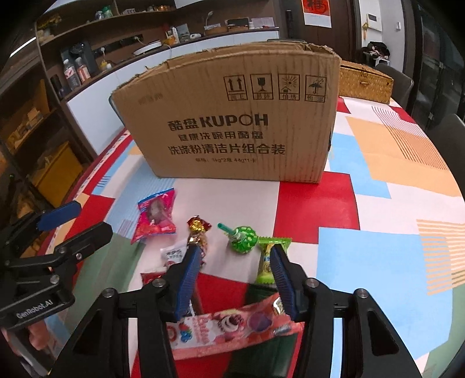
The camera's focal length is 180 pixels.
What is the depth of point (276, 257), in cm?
10.4
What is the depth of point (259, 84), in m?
0.119
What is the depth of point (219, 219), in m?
0.196
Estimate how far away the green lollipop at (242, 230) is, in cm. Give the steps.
True size ≈ 2.1 cm
Edges: (230, 240), (249, 226)
Size in the image = √((249 − 230)² + (240 − 226)²) = 24 px
Distance = focal length × true size / size in the image = 180 × 2.1 / 24 = 15.8 cm
